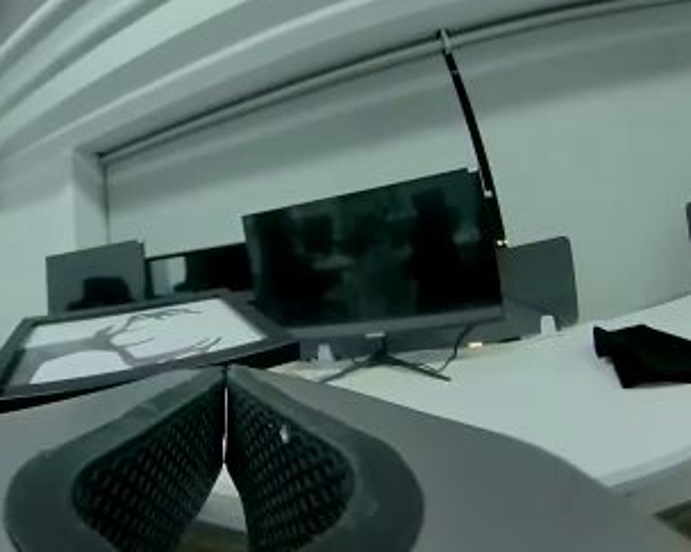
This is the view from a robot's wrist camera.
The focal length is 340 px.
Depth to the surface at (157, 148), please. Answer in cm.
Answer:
134.5 cm
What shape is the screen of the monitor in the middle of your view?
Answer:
Rectangular
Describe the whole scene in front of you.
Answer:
My closed gripper jaws are in the foreground, facing a white desk against a pale wall. A dark-screened monitor stands on the desk, with a black-framed picture of branch-like shapes to its left and a black, cloth-like item to its right. Grey panels stand behind the desk, and a dark strip hangs down the wall near the monitor.
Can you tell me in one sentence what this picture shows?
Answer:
It shows a gripper in front of a white desk with a dark computer monitor, a black-framed picture and a black cloth-like item on it.
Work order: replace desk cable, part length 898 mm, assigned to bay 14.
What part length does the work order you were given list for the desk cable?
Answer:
The work order lists a part length of 898 mm.
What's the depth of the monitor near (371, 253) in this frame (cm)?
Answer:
85.0 cm
